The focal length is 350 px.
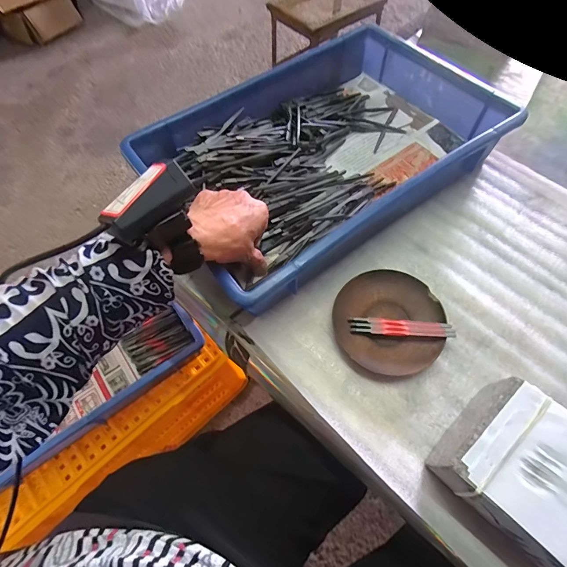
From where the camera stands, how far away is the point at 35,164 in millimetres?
1223

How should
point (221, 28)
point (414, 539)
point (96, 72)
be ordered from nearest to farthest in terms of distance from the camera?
point (414, 539)
point (96, 72)
point (221, 28)

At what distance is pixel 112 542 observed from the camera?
28.4 centimetres

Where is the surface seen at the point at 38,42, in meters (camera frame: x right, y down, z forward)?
(-1.152, -1.133, 1.643)

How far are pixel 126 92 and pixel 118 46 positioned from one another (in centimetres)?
37.1

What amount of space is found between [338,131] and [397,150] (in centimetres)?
8.9

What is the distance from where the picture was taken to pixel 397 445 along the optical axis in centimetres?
32.6

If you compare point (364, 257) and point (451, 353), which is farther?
point (364, 257)

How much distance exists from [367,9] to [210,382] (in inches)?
52.77

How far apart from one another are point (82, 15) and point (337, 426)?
2.22m

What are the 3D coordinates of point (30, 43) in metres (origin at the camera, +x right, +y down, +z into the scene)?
(-1.176, -1.119, 1.626)

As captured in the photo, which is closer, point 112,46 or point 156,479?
point 156,479

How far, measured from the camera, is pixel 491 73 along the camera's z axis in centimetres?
59.3

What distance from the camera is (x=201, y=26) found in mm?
1701

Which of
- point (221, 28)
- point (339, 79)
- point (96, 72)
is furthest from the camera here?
point (221, 28)

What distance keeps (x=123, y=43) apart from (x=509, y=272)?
1.92 m

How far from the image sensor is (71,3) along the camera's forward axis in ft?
5.42

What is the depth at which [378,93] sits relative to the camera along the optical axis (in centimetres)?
56.3

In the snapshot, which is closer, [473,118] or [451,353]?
[451,353]

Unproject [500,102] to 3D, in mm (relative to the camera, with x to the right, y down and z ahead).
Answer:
(276, -230, 444)

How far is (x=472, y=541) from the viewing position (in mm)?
286

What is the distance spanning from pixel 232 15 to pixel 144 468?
6.904 ft

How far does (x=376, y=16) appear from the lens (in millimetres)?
1234
